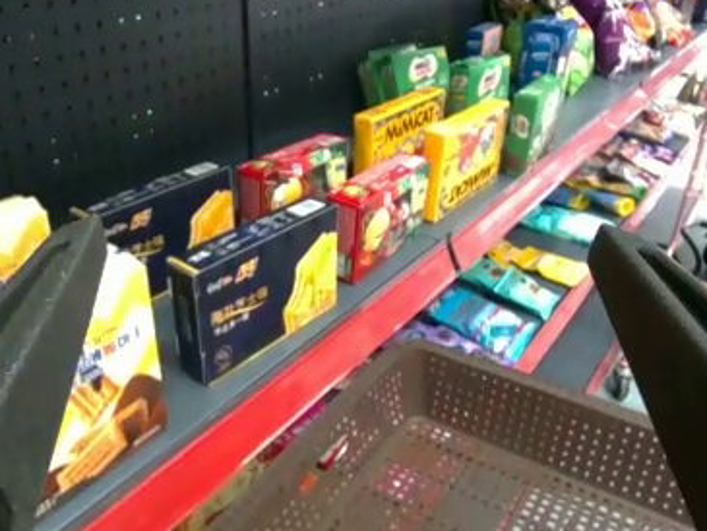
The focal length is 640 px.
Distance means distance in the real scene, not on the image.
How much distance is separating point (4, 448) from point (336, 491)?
0.510m

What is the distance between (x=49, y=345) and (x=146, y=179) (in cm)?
62.3

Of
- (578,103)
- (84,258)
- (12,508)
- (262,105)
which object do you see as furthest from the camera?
(578,103)

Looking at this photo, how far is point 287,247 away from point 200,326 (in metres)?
0.096

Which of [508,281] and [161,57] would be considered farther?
[508,281]

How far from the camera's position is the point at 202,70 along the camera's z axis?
0.697 m

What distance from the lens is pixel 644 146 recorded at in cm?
196.8

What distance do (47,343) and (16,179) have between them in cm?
54.4

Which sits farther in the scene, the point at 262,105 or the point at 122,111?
the point at 262,105

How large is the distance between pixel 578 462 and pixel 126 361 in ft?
1.340

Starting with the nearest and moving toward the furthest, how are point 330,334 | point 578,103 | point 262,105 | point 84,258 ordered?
point 84,258
point 330,334
point 262,105
point 578,103

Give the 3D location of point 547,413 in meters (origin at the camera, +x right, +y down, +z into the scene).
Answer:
(0.172, 0.133, 0.585)

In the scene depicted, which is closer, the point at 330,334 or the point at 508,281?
the point at 330,334

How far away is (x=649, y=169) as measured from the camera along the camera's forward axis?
1827mm

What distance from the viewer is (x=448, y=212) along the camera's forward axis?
0.742m

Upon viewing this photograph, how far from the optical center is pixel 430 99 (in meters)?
0.820

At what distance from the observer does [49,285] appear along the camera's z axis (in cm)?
9.7

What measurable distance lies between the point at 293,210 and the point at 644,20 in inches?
43.31

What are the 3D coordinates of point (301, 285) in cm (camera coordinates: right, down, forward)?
(-4.5, 1.7, 53.0)

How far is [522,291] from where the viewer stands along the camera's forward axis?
1.292m

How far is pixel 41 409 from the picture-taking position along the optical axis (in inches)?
3.52

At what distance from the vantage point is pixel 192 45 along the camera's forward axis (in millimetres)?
675

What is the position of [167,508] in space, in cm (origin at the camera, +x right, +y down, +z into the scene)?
(-12.6, 16.4, 41.9)
